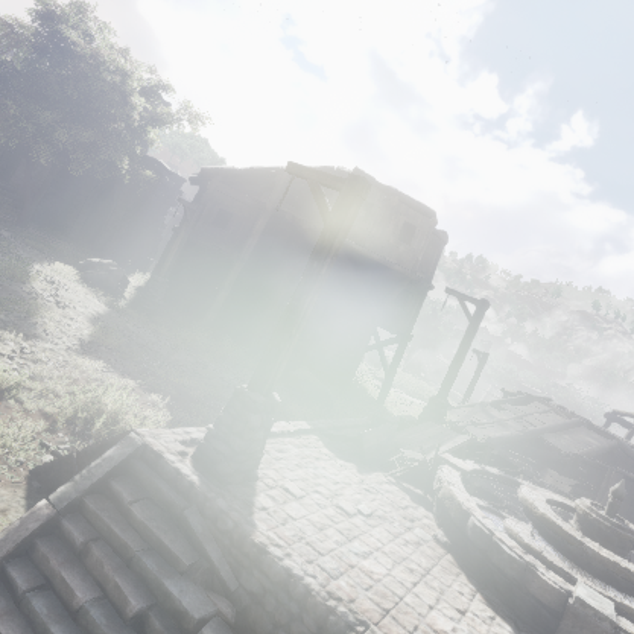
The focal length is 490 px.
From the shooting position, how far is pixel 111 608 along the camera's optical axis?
589 centimetres

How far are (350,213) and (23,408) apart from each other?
7.47 m

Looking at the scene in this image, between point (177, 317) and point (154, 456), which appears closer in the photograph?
point (154, 456)

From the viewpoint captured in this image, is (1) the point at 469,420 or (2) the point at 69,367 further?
(1) the point at 469,420

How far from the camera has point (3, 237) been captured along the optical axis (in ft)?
68.2

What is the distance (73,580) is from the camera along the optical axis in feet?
19.8

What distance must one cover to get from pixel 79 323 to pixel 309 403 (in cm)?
856

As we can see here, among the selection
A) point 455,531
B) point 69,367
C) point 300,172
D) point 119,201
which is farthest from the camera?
point 119,201

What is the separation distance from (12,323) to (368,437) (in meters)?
10.1

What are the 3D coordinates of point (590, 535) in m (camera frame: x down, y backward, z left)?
(3.92, -9.02, -4.99)

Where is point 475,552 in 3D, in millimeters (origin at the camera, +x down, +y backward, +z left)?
(3700, -8103, -2553)

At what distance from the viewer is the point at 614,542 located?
348 inches

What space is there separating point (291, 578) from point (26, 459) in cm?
526

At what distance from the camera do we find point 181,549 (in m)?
6.28

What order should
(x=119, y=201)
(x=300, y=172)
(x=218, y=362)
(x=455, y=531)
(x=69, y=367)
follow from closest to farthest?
(x=300, y=172)
(x=455, y=531)
(x=69, y=367)
(x=218, y=362)
(x=119, y=201)

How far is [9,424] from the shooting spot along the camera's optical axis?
30.4 ft

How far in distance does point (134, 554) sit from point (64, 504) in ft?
3.86

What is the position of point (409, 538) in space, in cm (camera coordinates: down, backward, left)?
(351, -821, -152)

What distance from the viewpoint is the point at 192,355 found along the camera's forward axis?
743 inches

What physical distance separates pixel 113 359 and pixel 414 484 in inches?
361

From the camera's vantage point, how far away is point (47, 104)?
22.6 m

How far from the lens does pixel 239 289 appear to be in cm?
2700
